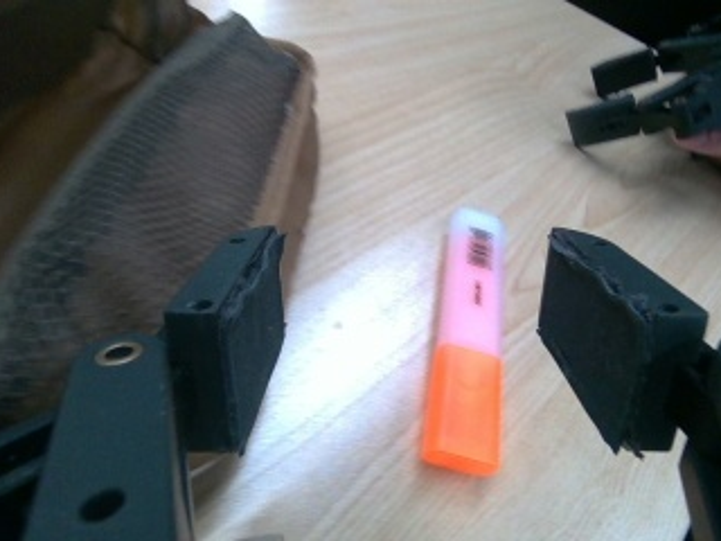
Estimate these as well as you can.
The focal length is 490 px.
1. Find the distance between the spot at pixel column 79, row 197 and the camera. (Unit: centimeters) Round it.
I'd estimate 14 centimeters.
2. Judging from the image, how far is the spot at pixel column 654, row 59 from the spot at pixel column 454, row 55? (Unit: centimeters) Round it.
~14 centimeters
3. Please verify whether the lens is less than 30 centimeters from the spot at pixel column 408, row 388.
yes
